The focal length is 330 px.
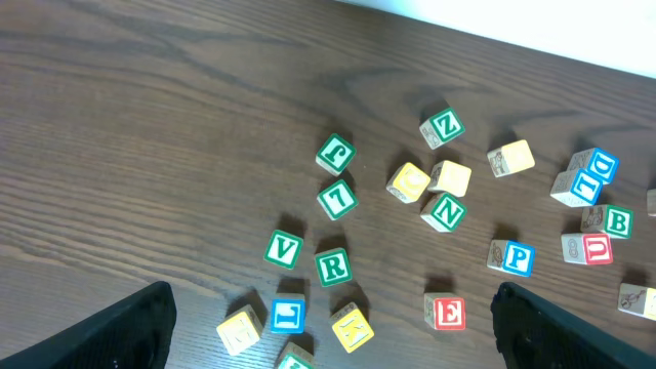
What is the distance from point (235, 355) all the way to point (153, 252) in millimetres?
132

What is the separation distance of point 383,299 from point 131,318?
0.991ft

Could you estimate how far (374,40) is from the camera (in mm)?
388

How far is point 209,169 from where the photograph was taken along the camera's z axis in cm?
35.3

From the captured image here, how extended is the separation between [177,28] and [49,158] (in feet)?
0.637

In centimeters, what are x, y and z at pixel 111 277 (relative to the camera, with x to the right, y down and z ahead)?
(-22.0, 9.3, 33.1)

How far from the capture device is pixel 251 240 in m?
0.346

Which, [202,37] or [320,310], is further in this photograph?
[202,37]

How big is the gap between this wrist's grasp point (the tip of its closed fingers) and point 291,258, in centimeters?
22.7

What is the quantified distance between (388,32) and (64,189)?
393 millimetres

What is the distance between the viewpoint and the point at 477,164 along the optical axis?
0.376 m

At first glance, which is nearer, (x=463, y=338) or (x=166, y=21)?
(x=463, y=338)

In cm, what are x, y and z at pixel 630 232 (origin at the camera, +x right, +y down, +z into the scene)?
(31.6, 5.0, 34.6)

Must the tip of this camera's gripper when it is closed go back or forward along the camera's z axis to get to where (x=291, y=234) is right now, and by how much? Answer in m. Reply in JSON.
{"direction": "forward", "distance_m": 0.256}

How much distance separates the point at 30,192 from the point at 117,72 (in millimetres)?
152

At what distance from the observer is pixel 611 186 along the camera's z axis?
385 mm

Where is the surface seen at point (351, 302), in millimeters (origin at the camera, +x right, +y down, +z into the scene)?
(21, 118, 332)

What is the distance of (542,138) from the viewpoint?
1.268ft

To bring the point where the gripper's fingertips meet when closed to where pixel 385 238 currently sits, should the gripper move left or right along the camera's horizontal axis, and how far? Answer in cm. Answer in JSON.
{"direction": "right", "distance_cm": 6.0}

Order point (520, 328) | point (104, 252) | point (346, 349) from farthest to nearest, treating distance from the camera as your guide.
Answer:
point (104, 252)
point (346, 349)
point (520, 328)

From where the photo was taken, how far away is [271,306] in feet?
1.109

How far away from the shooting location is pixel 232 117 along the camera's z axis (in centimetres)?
36.3

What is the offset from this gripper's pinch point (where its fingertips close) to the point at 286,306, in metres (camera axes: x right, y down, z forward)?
(-0.040, 0.080, 0.215)

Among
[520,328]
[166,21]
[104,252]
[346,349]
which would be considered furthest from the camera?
[166,21]

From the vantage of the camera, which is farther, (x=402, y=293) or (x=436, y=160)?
(x=436, y=160)

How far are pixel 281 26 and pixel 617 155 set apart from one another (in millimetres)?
424

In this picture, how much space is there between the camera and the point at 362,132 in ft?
1.219
